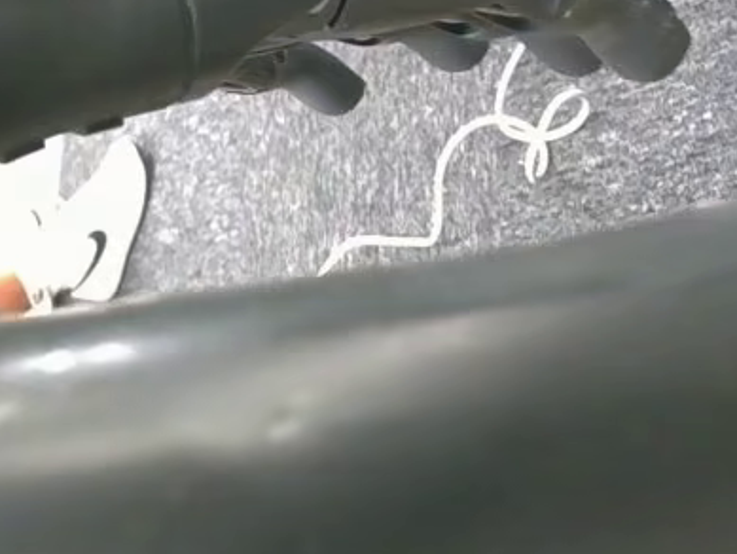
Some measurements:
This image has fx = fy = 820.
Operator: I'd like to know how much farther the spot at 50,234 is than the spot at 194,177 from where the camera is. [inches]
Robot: 8.8 in.
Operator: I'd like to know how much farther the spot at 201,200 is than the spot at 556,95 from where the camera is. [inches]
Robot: 13.1 in.
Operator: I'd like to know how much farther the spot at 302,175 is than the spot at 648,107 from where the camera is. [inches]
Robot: 10.7 in.
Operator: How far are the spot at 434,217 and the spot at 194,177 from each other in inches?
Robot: 15.7 in.
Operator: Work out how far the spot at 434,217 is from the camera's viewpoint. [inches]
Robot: 29.4 in.
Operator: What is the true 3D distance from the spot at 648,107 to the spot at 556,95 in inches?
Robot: 3.4 in.
